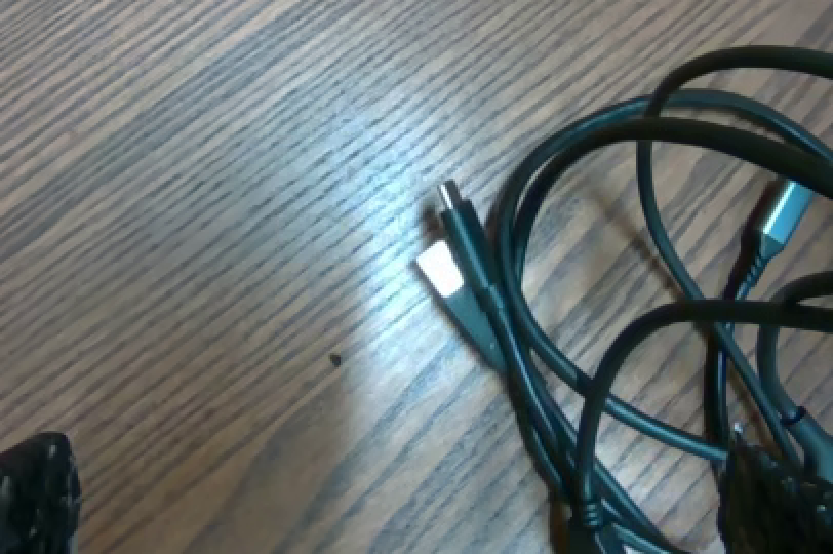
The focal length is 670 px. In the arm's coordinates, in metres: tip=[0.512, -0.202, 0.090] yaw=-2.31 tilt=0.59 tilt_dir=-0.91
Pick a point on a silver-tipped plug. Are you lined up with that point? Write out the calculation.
Silver-tipped plug: pixel (448, 263)
Going straight down, the gripper lands at: (367, 400)
Error right in the picture ≈ 0.023 m
Error up in the picture ≈ 0.039 m
Picture right, in the arm's axes = (cos(yaw), sin(yaw)) = (cos(-2.31), sin(-2.31)) = (-0.674, -0.739)
Picture up, in the arm's axes = (-sin(yaw), cos(yaw)) = (0.739, -0.674)
Move = error right · picture right + error up · picture up = 0.023 · (-0.674, -0.739) + 0.039 · (0.739, -0.674) = (0.013, -0.043) m
Goal = tip + move = (0.512, -0.202) + (0.013, -0.043) = (0.525, -0.245) m
Length of the move = √(0.013² + (-0.043)²) = 0.045 m
Lined up (within 0.02 m)? 0.045 ≥ 0.02, so no
